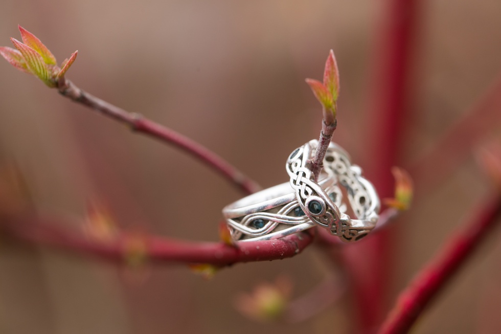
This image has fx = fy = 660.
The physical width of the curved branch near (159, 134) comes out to 0.1 inches.
